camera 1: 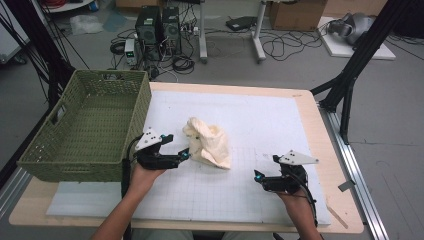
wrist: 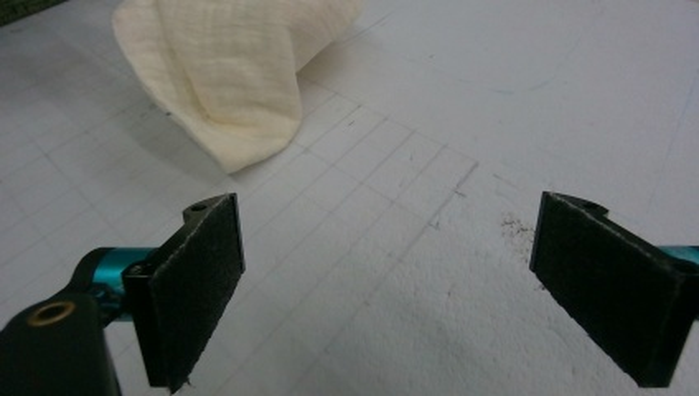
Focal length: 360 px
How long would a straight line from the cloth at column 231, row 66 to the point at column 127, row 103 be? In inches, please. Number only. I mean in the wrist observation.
3
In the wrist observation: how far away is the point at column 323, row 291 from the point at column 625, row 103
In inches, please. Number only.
8
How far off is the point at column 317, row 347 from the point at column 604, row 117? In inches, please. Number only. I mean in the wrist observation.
8
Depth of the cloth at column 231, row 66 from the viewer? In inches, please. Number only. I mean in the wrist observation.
8
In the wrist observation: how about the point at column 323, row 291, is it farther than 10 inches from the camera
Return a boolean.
false
